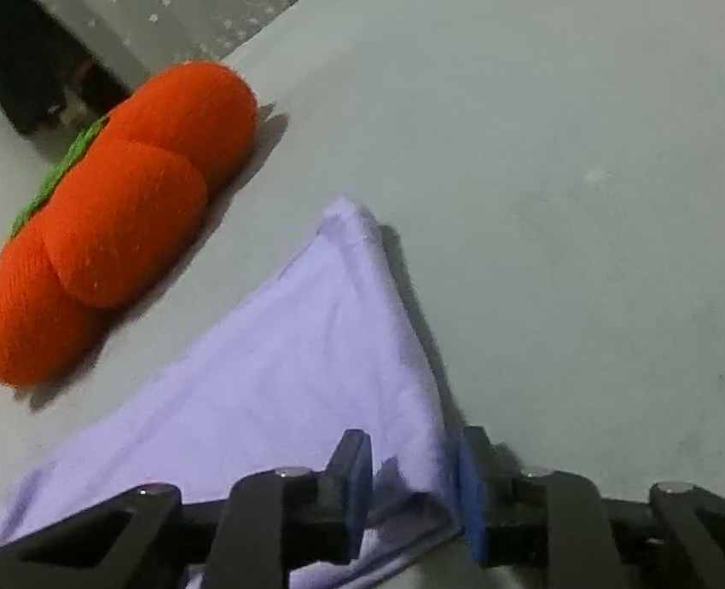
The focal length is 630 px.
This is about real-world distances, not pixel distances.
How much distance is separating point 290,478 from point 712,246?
0.118m

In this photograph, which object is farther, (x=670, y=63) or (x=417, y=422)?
(x=670, y=63)

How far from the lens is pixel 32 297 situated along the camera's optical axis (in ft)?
1.429

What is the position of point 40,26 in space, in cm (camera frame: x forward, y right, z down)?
(213.0, -129.8, -104.9)

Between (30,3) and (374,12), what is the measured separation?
219.5 cm

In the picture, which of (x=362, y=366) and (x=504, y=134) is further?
(x=504, y=134)

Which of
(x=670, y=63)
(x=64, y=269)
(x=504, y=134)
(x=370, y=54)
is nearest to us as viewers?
(x=670, y=63)

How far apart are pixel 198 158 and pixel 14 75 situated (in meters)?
2.215

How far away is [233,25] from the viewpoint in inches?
88.97

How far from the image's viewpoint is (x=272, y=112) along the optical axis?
593mm

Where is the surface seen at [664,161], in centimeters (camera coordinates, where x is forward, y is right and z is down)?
(17.6, 9.2, -4.1)

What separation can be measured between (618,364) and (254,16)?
239.0cm

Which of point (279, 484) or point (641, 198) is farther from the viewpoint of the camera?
point (641, 198)

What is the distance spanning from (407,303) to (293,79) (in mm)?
484

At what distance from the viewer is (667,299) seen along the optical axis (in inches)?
5.65

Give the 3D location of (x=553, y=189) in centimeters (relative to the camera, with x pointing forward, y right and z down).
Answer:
(20.6, 6.4, -3.6)

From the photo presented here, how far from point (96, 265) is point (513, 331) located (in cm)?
34.3

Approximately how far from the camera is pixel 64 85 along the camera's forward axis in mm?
2209

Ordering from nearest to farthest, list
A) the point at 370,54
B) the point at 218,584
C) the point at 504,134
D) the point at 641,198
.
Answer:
the point at 218,584 → the point at 641,198 → the point at 504,134 → the point at 370,54

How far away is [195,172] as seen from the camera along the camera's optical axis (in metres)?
0.452

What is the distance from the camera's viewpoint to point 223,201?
0.484 m

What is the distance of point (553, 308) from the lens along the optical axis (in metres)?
0.169

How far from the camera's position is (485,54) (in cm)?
33.2
